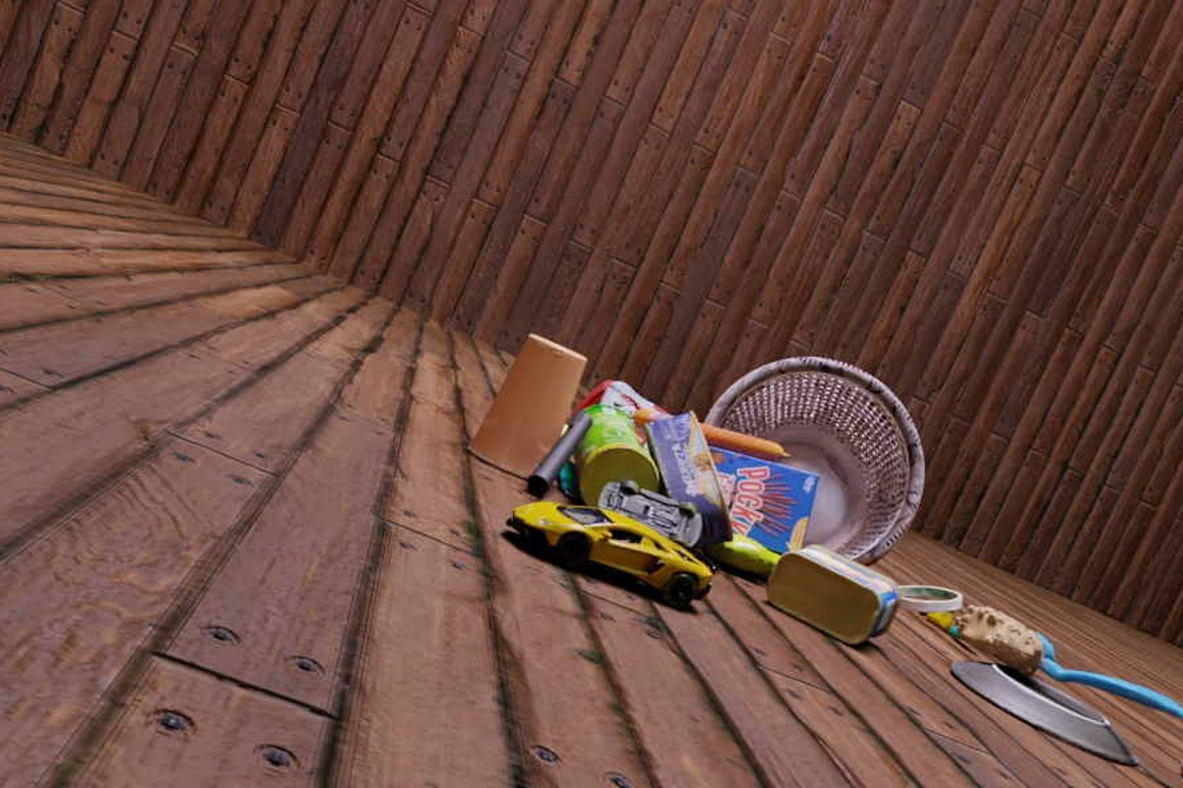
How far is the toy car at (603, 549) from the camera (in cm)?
84.7
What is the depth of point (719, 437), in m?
1.190
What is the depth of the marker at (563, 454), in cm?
109.9
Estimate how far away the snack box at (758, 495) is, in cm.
118.5
